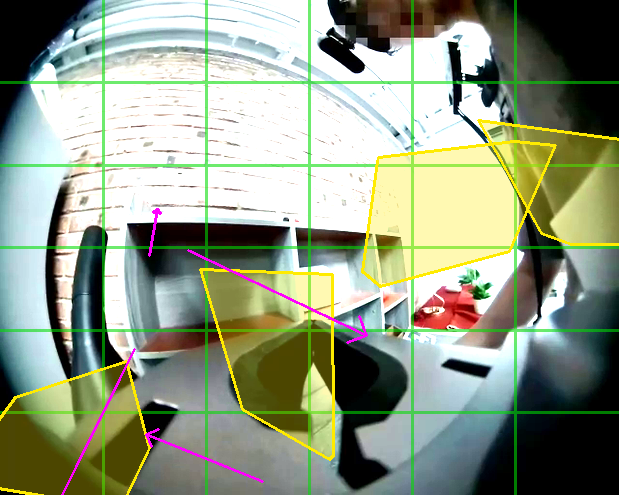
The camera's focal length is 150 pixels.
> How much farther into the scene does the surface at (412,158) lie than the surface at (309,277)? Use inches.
Around 50.5 in.
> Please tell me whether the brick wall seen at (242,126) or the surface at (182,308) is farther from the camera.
The brick wall seen at (242,126).
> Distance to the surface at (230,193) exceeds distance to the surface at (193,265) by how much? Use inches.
Around 3.3 in.
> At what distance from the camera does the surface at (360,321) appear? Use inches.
Around 20.4 in.
